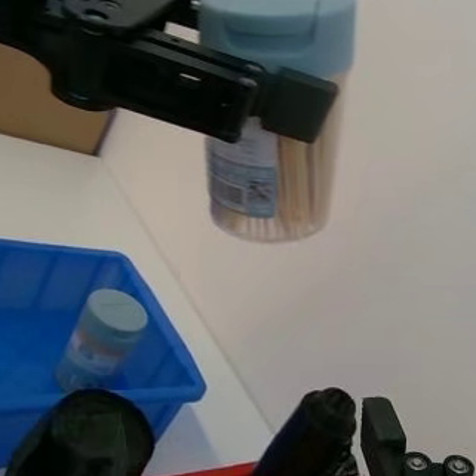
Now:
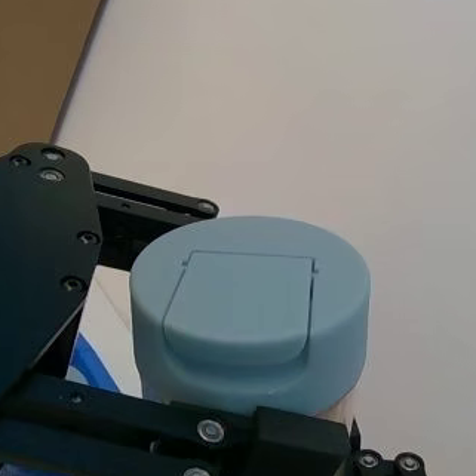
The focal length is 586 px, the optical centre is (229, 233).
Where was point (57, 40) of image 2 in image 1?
hidden
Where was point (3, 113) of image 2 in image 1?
hidden
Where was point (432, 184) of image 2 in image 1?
out of view
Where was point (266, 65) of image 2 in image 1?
hidden
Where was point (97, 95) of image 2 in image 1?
hidden
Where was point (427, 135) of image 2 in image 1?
out of view
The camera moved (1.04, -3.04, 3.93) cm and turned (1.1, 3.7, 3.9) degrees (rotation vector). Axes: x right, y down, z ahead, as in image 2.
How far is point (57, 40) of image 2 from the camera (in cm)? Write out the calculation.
In image 1: hidden, so can't triangulate
Depth ≈ 71.6 cm
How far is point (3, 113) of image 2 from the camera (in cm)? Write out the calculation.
In image 1: hidden, so can't triangulate
Depth ≈ 73.5 cm
